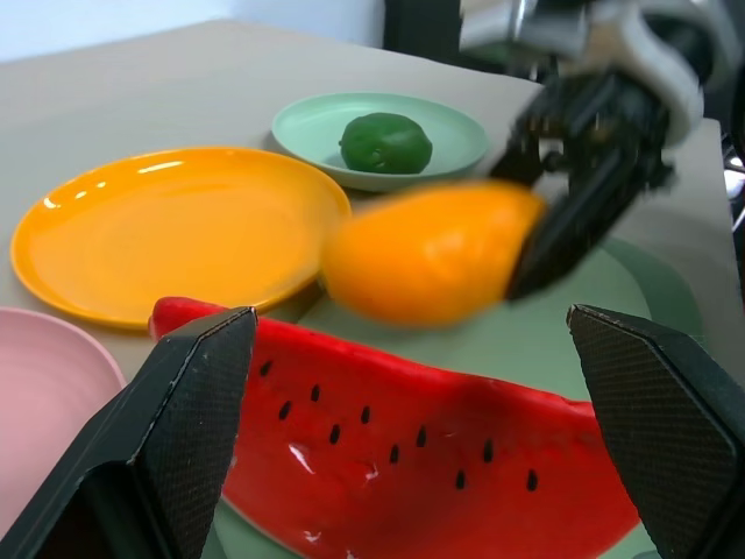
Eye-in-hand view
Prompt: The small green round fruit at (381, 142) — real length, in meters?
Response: 0.073 meters end to end.

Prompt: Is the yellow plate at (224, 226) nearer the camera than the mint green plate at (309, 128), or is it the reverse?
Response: Should be the yellow plate.

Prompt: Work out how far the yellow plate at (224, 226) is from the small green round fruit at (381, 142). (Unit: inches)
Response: Looks like 5.4 inches.

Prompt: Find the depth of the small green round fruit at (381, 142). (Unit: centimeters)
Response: Close to 35.5 centimeters.

